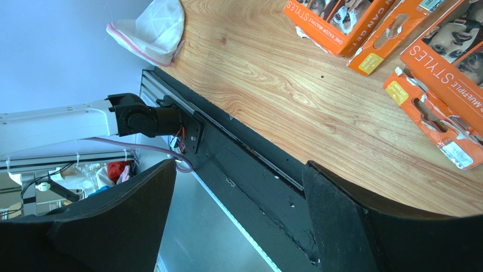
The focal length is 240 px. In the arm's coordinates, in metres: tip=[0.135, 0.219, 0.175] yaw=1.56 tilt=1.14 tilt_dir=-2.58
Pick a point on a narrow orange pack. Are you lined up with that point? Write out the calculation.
Narrow orange pack: pixel (462, 147)
Spot straight below the gripper: (361, 148)
Gap right in the picture ≈ 0.081 m
Gap up in the picture ≈ 0.005 m
Picture right, in the arm's axes = (cos(yaw), sin(yaw)) = (cos(1.56), sin(1.56)) = (0.011, 1.000)
Picture up, in the arm's axes = (-sin(yaw), cos(yaw)) = (-1.000, 0.011)
Move = gap right × picture right + gap up × picture up = 0.081 × (0.011, 1.000) + 0.005 × (-1.000, 0.011) = (-0.004, 0.081) m
Goal = tip + move = (0.135, 0.219) + (-0.004, 0.081) = (0.131, 0.300) m
Length of the move = √((-0.004)² + 0.081²) = 0.081 m
Lined up (within 0.02 m)? 0.081 ≥ 0.02, so no
